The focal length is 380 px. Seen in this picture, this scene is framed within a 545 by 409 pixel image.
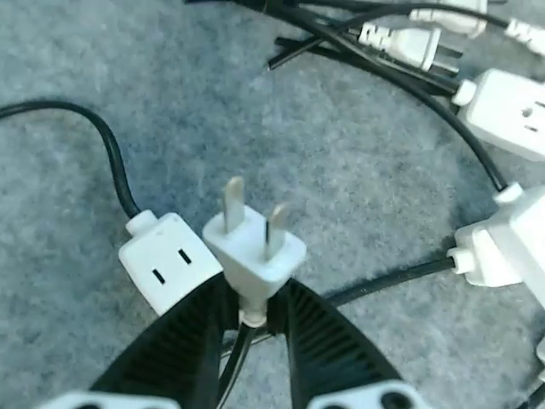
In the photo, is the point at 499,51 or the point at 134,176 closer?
the point at 134,176

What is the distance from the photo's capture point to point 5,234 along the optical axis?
7.01 inches

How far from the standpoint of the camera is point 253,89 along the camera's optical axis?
20.6 centimetres

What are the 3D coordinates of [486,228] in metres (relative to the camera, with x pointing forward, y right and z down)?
(0.187, 0.099, 0.012)

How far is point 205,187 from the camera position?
7.64 inches

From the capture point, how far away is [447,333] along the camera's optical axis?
19.6 cm

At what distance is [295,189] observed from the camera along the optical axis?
20.0 centimetres

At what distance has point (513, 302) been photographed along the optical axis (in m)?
0.203

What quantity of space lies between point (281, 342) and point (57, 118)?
15.6 cm

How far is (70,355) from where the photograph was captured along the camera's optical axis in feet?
0.570

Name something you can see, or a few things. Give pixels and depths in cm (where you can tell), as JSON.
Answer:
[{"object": "outlet socket", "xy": [163, 260]}, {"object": "two-prong plug", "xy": [254, 247], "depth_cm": 10.1}, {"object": "carpet", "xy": [94, 77]}]

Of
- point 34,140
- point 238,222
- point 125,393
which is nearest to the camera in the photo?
point 125,393

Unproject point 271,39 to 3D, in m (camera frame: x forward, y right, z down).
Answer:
(0.212, -0.007, -0.091)

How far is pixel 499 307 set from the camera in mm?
202

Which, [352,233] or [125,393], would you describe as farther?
[352,233]

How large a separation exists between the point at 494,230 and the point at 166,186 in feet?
0.526

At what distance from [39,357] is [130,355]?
0.116 metres
